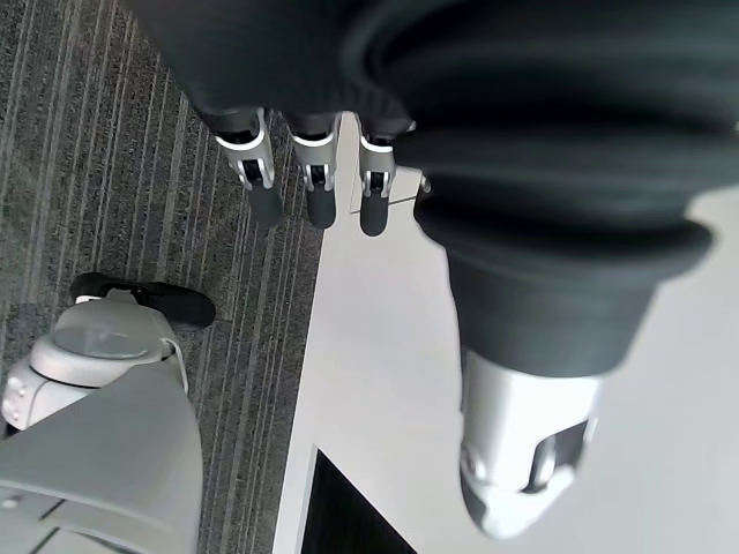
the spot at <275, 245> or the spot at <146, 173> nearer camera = spot at <146, 173>
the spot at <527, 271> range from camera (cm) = 4.6
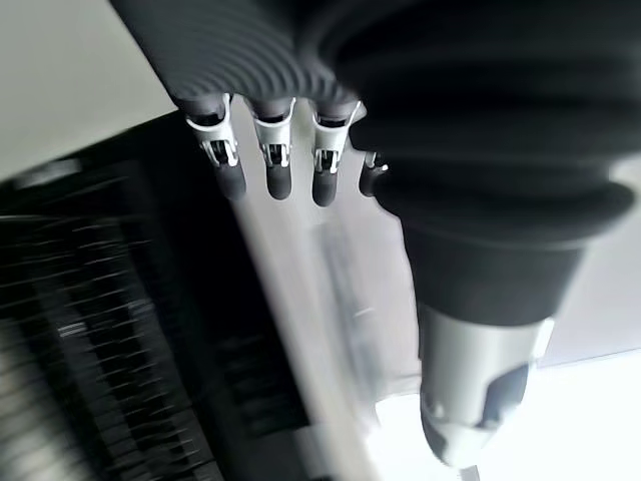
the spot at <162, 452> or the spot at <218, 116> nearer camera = spot at <218, 116>
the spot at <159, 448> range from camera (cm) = 39.0
